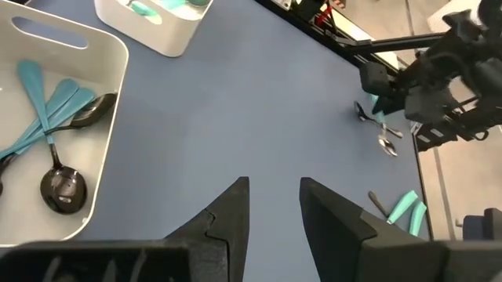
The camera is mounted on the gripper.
A stop to keep the mint-green handle at (82, 97) from being dragged toward the gripper should go on which side of the mint-green handle at (82, 97), right or left, in the camera's view?
Right.

If the mint-green handle at (82, 97) switched sides relative to the gripper, would it end up on the camera's right?
Yes.

